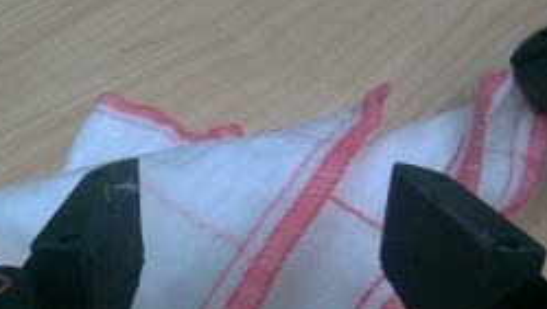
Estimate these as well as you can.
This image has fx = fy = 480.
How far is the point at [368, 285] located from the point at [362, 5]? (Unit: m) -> 0.165
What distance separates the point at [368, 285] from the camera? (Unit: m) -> 0.146
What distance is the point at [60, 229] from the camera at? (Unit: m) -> 0.072
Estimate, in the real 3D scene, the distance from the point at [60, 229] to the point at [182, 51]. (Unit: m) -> 0.176
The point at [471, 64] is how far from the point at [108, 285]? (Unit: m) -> 0.207
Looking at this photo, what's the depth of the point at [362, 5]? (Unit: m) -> 0.260
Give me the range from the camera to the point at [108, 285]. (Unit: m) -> 0.076
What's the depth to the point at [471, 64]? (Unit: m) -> 0.234
